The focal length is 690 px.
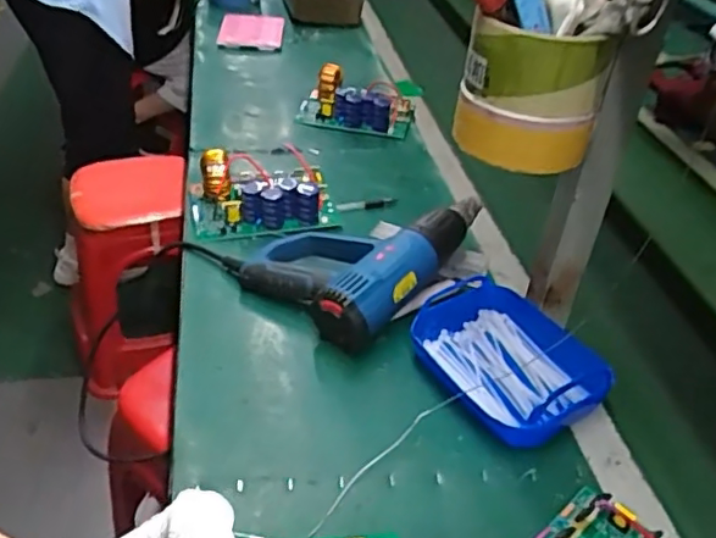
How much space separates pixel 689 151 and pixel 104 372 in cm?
135.4

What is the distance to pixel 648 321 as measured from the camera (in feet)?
2.787

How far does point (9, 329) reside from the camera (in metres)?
2.003

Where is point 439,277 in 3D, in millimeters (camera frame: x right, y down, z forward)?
(103, 11, 870)

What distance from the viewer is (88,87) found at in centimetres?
191.0

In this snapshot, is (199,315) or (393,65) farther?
(393,65)

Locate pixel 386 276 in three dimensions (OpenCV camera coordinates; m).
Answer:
(0.031, 0.008, 0.761)

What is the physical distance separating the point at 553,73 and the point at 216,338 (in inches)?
17.86

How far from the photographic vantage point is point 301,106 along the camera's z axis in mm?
1286

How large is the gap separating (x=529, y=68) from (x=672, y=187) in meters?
0.729

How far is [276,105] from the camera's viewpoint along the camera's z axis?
4.369 ft

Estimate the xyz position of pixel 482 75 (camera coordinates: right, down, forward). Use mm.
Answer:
(108, -168, 599)

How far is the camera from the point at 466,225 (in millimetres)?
881

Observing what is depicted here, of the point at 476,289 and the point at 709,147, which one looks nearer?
the point at 476,289

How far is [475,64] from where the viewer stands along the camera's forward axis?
0.602 metres

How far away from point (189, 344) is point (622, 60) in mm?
524

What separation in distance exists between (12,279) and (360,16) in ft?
4.189

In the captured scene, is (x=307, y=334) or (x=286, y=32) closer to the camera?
(x=307, y=334)

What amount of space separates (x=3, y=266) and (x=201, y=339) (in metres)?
1.588

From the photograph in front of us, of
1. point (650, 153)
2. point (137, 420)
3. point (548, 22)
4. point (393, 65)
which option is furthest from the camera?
point (393, 65)

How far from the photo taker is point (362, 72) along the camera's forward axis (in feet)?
4.664

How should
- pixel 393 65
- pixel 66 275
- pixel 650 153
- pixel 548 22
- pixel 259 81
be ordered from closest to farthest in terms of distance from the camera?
pixel 548 22, pixel 650 153, pixel 259 81, pixel 393 65, pixel 66 275

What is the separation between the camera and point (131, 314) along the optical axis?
2.047 metres
